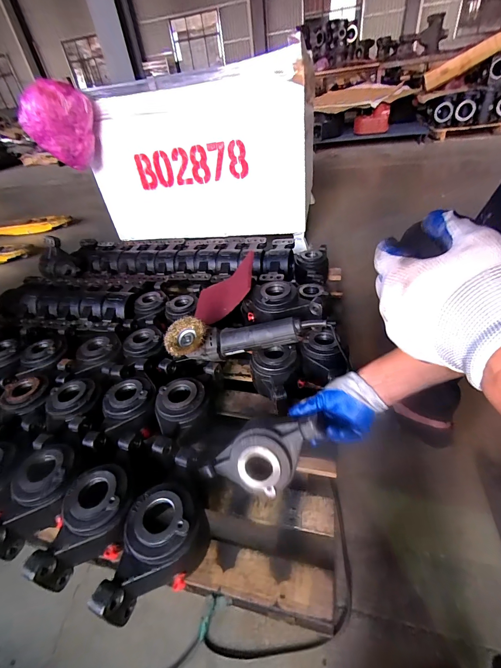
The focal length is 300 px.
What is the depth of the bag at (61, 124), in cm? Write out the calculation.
Endpoints: (63, 81), (63, 164)
Actual size ≈ 32.7 cm
Size in the image = 164 − 81 = 83 px
Depth = focal length × actual size ÷ size in the image = 300 × 32.7 ÷ 83 = 118.2 cm
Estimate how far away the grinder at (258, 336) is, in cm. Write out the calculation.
Endpoints: (169, 327), (329, 326)
Actual size ≈ 35.5 cm
Size in the image = √((329 − 169)² + (327 − 326)²) = 160 px
Depth = focal length × actual size ÷ size in the image = 300 × 35.5 ÷ 160 = 66.6 cm
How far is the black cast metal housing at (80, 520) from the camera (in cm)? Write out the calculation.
Endpoints: (119, 466), (46, 589)
Actual size ≈ 22.9 cm
Size in the image = √((119 − 46)² + (589 − 466)²) = 143 px
Depth = focal length × actual size ÷ size in the image = 300 × 22.9 ÷ 143 = 48.0 cm
